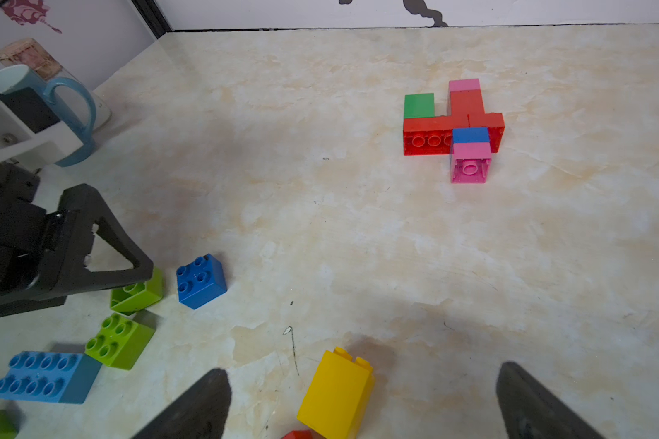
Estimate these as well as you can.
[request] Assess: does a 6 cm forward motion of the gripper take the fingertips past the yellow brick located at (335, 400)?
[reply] Yep.
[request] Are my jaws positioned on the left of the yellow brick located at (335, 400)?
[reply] Nope.
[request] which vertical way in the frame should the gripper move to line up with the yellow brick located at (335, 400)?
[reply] Down.
